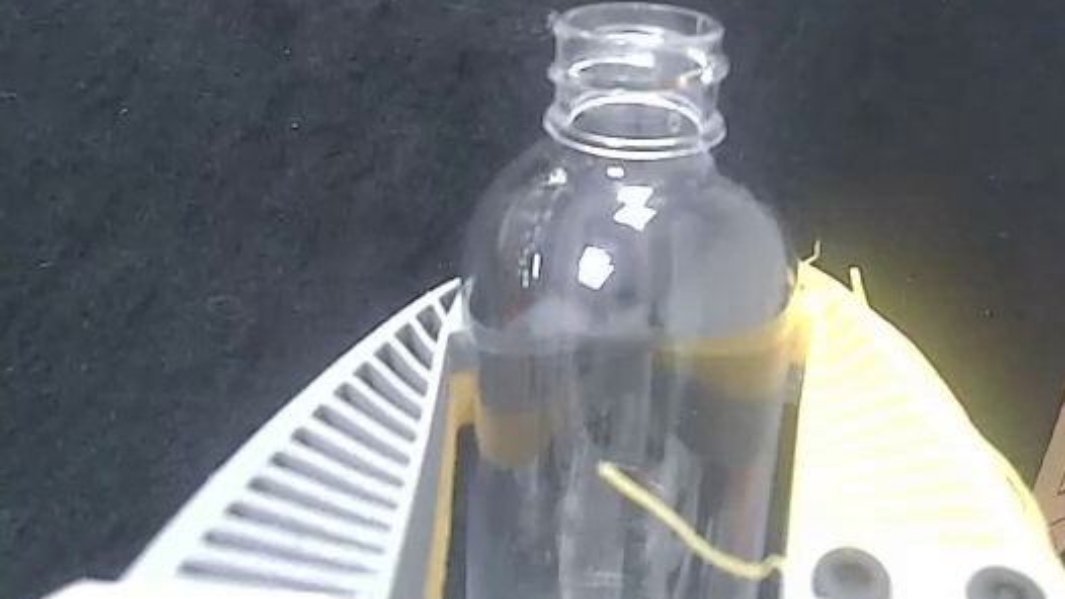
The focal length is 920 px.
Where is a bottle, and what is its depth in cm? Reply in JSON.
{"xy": [669, 336], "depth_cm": 10.3}
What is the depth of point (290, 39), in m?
0.288
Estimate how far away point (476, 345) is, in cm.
11.0
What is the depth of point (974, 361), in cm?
26.5
